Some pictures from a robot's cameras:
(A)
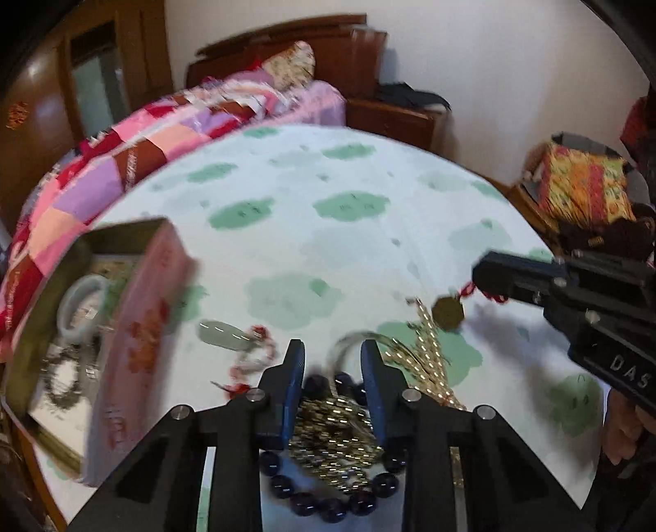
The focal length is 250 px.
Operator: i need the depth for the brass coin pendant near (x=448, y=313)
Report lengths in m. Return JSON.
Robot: {"result_m": 0.148}
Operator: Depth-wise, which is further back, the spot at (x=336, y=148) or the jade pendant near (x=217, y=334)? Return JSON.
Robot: {"result": "spot at (x=336, y=148)"}
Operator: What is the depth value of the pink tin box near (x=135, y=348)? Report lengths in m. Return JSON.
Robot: {"result_m": 0.114}
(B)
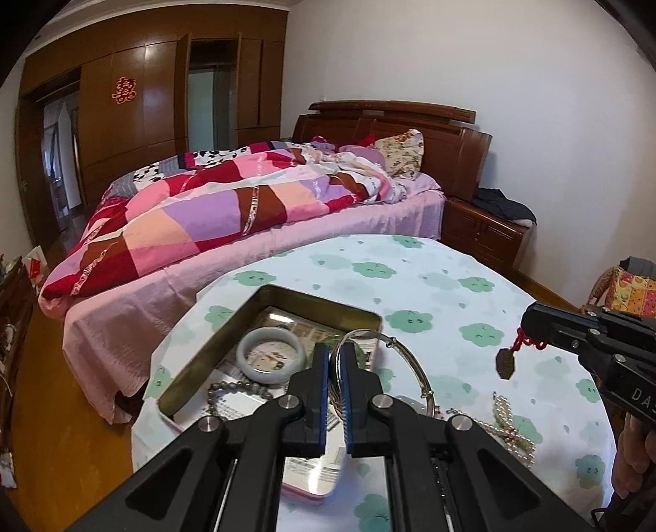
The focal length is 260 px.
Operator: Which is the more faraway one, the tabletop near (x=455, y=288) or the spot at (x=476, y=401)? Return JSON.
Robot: {"result": "tabletop near (x=455, y=288)"}
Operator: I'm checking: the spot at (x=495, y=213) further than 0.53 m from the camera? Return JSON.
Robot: {"result": true}
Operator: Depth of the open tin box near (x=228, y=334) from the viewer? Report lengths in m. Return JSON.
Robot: {"result_m": 0.247}
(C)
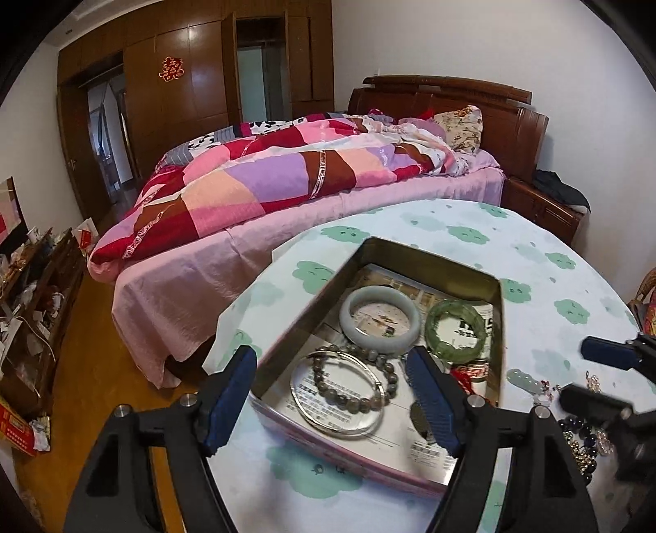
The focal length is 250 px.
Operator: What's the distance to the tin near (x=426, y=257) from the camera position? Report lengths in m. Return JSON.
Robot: {"result_m": 0.238}
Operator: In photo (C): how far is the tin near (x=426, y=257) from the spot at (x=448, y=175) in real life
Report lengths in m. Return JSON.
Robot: {"result_m": 1.050}
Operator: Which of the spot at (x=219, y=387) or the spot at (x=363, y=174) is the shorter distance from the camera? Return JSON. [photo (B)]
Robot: {"result": "spot at (x=219, y=387)"}
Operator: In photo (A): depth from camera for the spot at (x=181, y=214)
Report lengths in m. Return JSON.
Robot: {"result_m": 0.233}
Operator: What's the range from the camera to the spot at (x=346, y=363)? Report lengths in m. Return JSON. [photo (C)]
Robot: {"result_m": 0.191}
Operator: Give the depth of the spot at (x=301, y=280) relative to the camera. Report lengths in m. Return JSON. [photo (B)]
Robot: {"result_m": 0.387}
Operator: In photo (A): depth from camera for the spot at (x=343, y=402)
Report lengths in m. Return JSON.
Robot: {"result_m": 0.104}
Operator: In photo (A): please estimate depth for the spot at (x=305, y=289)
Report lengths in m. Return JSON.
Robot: {"result_m": 0.171}
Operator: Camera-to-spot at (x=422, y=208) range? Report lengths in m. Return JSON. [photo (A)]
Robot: {"result_m": 0.225}
